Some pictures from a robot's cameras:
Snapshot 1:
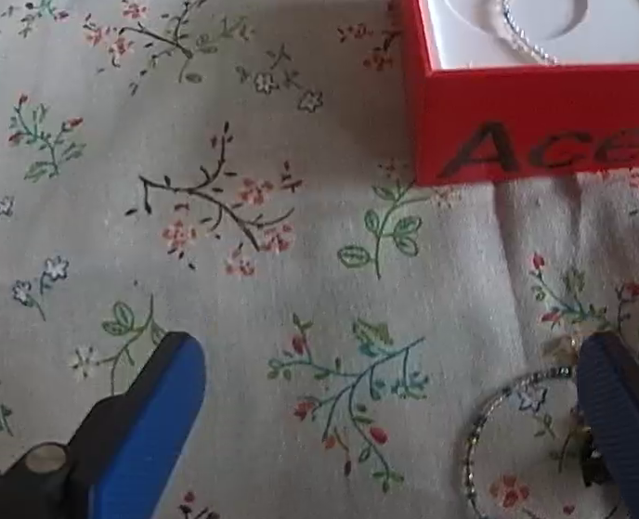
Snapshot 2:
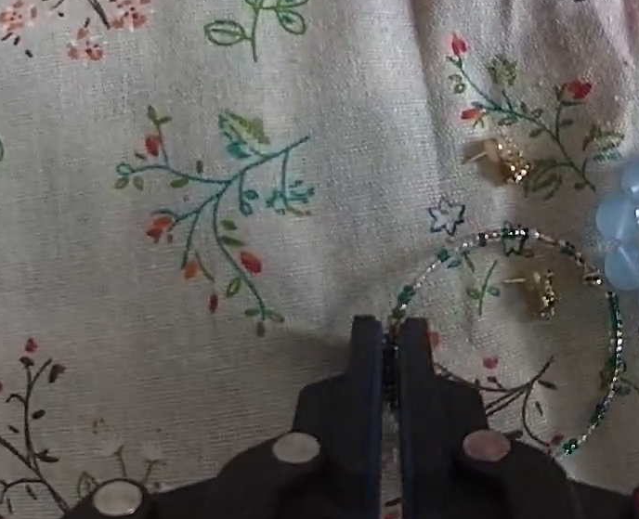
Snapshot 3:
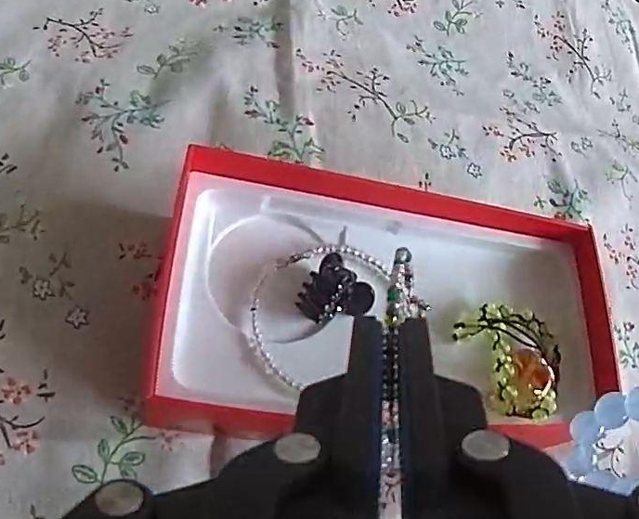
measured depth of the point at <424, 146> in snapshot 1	0.162 m
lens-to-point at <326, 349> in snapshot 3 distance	0.204 m
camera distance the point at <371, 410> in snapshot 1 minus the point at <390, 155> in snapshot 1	-0.031 m
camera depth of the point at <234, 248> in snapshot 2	0.127 m
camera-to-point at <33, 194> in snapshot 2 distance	0.126 m
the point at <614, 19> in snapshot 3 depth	0.421 m
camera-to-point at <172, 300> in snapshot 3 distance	0.186 m
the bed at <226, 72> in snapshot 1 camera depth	0.202 m
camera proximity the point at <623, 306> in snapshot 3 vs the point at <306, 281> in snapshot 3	the point at <306, 281> in snapshot 3
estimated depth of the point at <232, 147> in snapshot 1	0.193 m
